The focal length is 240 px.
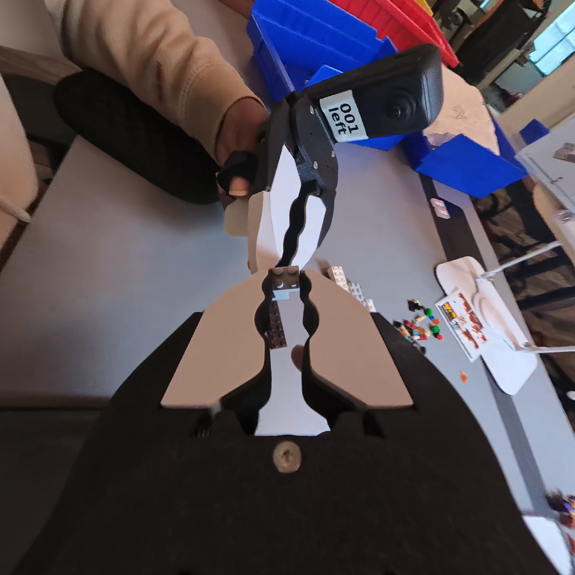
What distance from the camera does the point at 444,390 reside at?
0.218 ft

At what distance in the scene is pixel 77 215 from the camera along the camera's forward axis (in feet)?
0.677

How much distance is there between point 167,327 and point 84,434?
8.2 centimetres

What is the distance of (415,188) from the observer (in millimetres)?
512

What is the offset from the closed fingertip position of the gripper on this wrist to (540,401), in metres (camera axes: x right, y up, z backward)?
(0.421, -0.198, -0.257)

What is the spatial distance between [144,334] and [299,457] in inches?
7.32

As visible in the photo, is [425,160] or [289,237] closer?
[289,237]

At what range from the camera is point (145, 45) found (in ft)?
0.710

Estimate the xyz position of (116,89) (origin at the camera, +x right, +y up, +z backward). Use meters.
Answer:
(-0.177, 0.206, -0.251)

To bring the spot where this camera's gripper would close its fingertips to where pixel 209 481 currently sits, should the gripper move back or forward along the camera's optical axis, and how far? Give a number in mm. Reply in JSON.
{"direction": "back", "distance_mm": 98}

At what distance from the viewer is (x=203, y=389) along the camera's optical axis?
0.219ft

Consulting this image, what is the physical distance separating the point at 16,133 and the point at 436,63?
0.962ft

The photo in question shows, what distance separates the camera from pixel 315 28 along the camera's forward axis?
1.428 ft

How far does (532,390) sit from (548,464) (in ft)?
0.351

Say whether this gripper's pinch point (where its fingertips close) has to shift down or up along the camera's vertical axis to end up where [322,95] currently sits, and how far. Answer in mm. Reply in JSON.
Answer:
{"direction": "up", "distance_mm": 137}

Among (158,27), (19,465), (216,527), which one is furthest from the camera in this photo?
(158,27)

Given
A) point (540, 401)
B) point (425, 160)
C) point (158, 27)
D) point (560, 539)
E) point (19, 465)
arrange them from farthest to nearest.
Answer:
point (425, 160) → point (540, 401) → point (560, 539) → point (158, 27) → point (19, 465)

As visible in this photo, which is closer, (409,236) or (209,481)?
(209,481)

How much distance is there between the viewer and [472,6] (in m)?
3.992

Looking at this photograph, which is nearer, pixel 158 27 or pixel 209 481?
pixel 209 481

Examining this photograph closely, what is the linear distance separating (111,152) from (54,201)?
0.239 ft

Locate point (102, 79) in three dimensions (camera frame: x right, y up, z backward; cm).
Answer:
(-19.0, 21.5, -24.9)

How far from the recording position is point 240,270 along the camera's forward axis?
0.255m

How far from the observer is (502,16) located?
2.264m

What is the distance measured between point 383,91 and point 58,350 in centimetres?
28.0

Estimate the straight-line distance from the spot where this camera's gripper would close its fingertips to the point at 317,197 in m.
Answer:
0.084

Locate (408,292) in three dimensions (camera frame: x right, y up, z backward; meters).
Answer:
(0.182, -0.007, -0.363)
